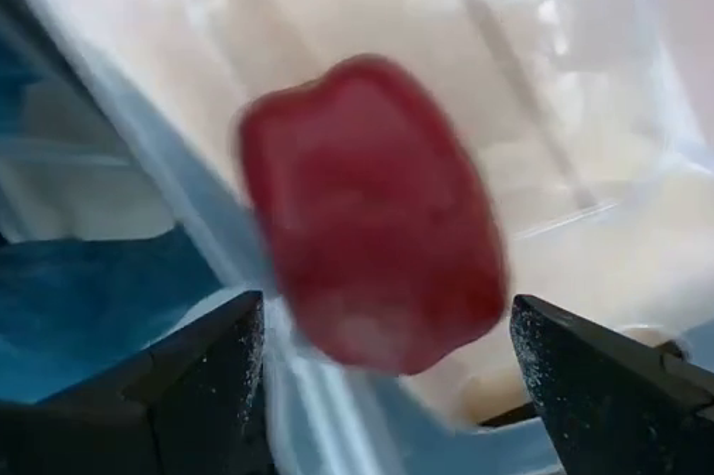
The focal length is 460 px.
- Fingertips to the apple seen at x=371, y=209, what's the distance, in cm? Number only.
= 2.6
